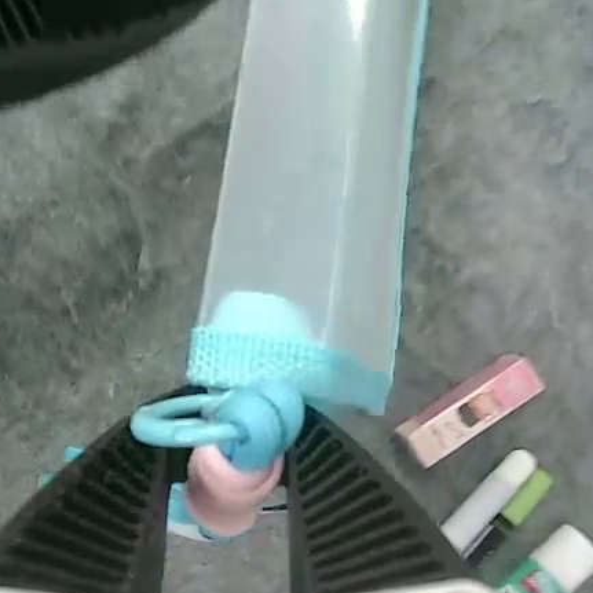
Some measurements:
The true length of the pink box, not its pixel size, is 6.0 cm.
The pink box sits 25.0 cm from the camera.
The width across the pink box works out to 2.0 cm.
